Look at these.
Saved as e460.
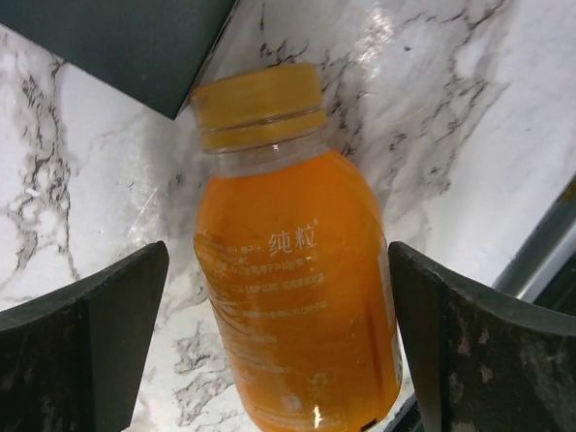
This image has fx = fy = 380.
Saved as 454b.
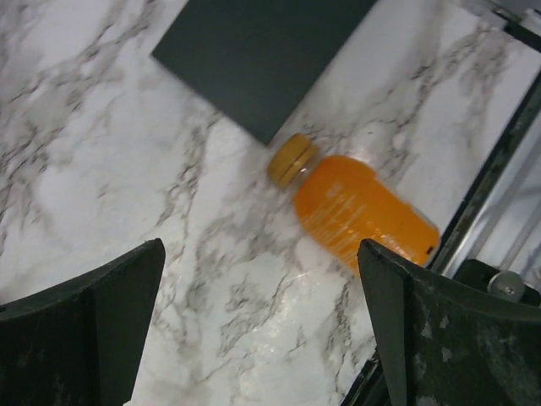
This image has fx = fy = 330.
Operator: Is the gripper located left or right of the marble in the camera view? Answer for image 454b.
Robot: right
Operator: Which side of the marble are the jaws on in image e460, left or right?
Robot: left
